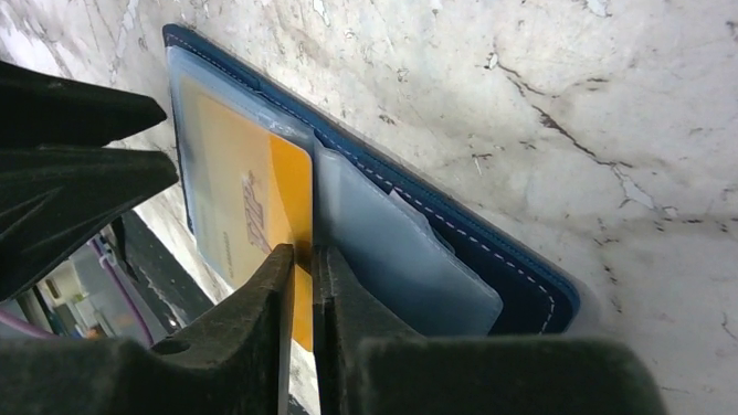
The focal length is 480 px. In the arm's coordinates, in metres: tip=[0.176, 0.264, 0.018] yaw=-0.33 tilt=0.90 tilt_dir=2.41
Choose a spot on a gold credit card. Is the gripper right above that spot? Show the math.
Gold credit card: at (290, 185)
Going straight down, the gripper lands at: (329, 240)
Offset right in the picture: about -0.008 m
Offset up in the picture: about 0.020 m
Picture right, in the arm's axes = (cos(yaw), sin(yaw)) = (cos(-0.33), sin(-0.33)) = (0.946, -0.324)
Picture up, in the arm's axes = (-sin(yaw), cos(yaw)) = (0.324, 0.946)
Move = offset right * picture right + offset up * picture up = -0.008 * (0.946, -0.324) + 0.020 * (0.324, 0.946) = (-0.001, 0.022) m
New position = tip + move = (0.176, 0.264) + (-0.001, 0.022) = (0.175, 0.286) m
Distance to move = sqrt((-0.001)^2 + 0.022^2) = 0.022 m
Lined up (within 0.02 m)? 0.022 >= 0.02, so no
